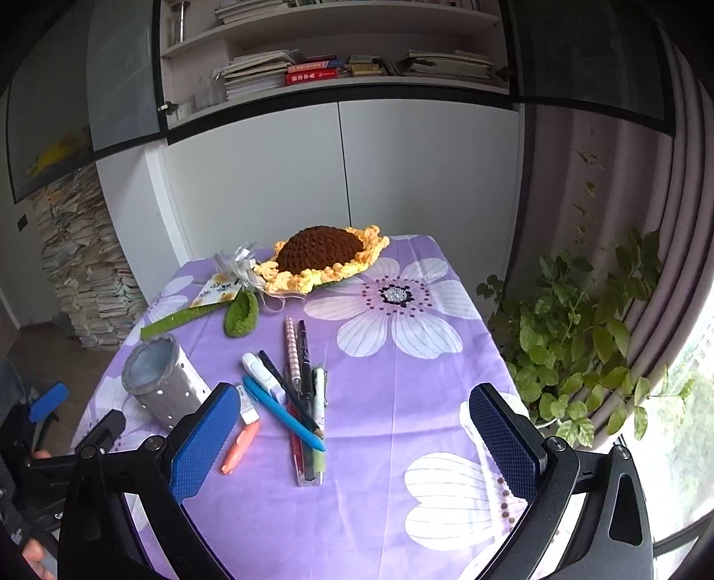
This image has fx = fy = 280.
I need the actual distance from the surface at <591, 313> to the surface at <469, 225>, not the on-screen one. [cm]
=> 47.0 cm
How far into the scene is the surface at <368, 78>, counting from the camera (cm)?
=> 53.0 cm
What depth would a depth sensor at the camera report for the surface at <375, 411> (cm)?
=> 25.7 cm
